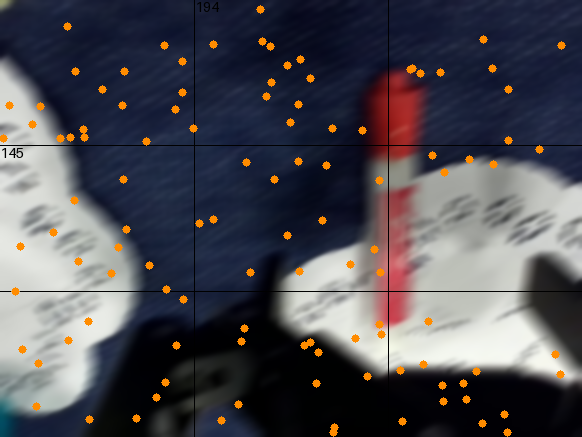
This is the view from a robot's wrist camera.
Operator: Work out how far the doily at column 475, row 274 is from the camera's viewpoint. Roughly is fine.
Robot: 18 cm or so.
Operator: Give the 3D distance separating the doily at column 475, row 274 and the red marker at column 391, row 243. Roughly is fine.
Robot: The distance is about 5 cm.
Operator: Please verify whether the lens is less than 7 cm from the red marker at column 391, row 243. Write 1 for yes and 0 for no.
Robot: 0
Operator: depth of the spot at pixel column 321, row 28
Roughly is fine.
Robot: Roughly 14 cm.
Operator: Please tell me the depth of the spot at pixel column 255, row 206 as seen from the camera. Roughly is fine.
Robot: Roughly 17 cm.
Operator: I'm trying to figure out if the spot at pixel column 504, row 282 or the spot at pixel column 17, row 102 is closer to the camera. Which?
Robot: The spot at pixel column 17, row 102.
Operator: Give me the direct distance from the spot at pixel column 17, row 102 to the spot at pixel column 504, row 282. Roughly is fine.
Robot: It's about 19 cm.
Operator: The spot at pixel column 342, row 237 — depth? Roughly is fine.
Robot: Roughly 18 cm.
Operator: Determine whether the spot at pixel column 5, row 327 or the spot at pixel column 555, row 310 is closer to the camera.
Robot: The nearer one is the spot at pixel column 555, row 310.
